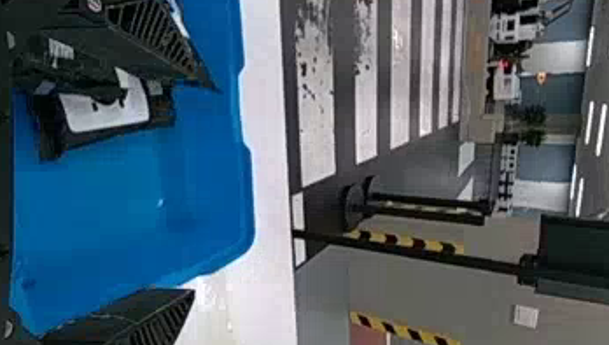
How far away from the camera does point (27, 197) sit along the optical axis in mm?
314

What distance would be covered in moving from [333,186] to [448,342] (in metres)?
1.276

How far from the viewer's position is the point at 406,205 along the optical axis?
3.286 metres

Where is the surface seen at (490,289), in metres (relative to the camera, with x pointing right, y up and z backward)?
(1.125, -0.709, -2.183)

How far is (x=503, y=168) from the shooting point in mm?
11727

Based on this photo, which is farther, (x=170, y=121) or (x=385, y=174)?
(x=385, y=174)

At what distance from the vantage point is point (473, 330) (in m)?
2.278

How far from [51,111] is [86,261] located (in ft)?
0.448

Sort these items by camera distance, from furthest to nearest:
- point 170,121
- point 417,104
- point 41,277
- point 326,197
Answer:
point 417,104, point 326,197, point 170,121, point 41,277

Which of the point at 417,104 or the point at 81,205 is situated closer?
the point at 81,205

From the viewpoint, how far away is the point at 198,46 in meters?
0.408

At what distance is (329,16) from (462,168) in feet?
17.750

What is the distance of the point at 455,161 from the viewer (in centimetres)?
615.8

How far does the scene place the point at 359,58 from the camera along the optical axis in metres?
2.626

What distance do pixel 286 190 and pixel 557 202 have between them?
1307.5 cm

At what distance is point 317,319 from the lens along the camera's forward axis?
7.763 ft

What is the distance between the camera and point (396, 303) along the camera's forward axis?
2.543m

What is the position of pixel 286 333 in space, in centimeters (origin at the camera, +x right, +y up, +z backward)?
(-3.1, -28.0, -65.2)

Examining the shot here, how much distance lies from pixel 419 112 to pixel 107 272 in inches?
156.75

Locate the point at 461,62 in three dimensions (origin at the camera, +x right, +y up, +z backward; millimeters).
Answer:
(2463, 1736, -5826)

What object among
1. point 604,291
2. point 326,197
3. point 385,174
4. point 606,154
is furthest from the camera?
point 606,154

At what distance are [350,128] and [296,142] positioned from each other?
2.223 feet

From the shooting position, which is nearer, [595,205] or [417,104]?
[417,104]
